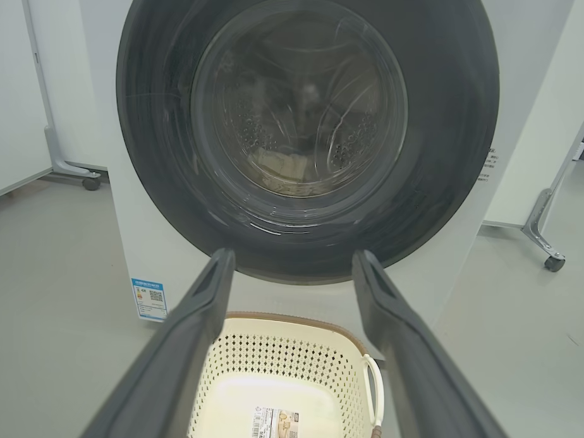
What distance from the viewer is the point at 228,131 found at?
47.7cm

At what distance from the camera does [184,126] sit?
1.447ft

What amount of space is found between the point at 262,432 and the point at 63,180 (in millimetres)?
1314

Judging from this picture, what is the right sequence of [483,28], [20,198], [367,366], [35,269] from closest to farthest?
[483,28], [367,366], [35,269], [20,198]

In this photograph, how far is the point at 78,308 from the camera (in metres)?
0.71

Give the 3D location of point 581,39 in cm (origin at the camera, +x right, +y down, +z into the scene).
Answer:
(84.1, -52.3, 84.3)

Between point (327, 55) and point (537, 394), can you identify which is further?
point (537, 394)

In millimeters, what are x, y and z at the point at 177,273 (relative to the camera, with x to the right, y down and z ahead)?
(-213, 102, 581)

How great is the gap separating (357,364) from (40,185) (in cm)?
140.4

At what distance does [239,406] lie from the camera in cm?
54.6

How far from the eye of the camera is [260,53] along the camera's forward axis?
412mm

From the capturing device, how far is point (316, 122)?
470mm

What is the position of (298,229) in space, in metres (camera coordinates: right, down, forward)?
(0.010, 0.016, 0.479)

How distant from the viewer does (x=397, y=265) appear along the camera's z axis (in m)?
0.51

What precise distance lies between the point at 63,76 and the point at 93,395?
115.9cm

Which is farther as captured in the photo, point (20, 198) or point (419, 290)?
point (20, 198)

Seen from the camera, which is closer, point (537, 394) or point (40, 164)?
point (537, 394)

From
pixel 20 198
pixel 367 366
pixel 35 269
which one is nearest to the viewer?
pixel 367 366

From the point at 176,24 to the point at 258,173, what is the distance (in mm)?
236

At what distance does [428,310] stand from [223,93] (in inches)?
19.30

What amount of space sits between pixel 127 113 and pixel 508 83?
0.48 meters

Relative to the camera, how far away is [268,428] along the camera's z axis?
516mm

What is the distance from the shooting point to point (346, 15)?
356mm
